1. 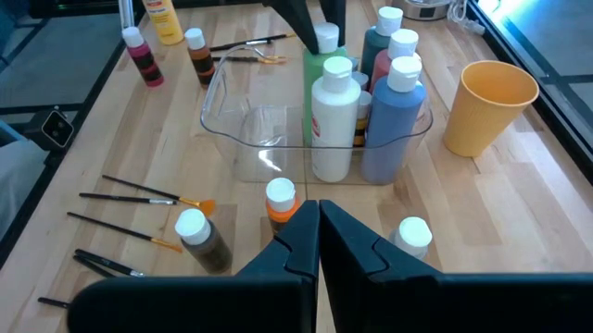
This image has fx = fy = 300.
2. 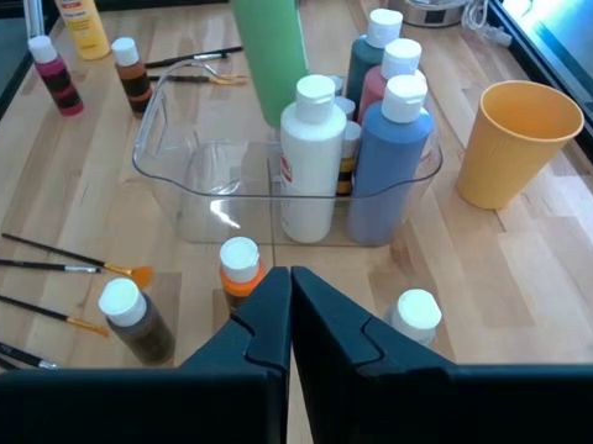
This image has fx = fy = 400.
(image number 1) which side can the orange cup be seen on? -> right
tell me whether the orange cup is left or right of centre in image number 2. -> right
